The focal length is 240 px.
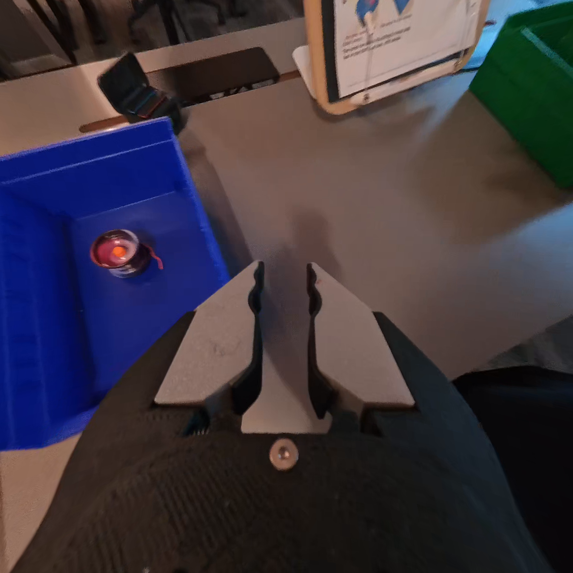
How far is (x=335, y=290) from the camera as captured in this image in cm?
10.6

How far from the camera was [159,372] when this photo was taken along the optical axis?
7.1cm

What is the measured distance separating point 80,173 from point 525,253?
0.627 metres

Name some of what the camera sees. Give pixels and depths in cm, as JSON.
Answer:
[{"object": "printed sheet", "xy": [394, 46], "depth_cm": 37.0}, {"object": "grey table", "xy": [372, 201], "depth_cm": 38.2}, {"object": "dark red yoyo", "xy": [116, 252], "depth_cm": 30.6}, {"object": "green bin", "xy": [527, 99], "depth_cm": 39.7}, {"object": "blue bin", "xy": [93, 173], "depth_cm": 30.6}]

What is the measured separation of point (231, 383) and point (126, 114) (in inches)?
18.21

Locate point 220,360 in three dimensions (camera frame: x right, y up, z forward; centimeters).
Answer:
(-2.0, -2.3, 7.4)

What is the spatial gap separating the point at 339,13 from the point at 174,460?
0.488 meters

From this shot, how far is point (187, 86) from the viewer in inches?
17.76

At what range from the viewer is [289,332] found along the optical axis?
1.021ft

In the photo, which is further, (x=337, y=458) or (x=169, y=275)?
(x=169, y=275)

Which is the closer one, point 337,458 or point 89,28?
point 337,458

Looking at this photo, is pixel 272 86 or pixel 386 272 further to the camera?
pixel 272 86

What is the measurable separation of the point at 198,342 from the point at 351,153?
0.438m

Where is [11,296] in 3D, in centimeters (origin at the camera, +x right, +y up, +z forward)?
(-27.6, -1.0, 24.1)

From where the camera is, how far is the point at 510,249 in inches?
14.27

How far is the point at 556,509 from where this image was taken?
196 millimetres

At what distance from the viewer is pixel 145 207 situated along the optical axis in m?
0.361

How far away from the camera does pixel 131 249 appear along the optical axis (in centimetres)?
31.2
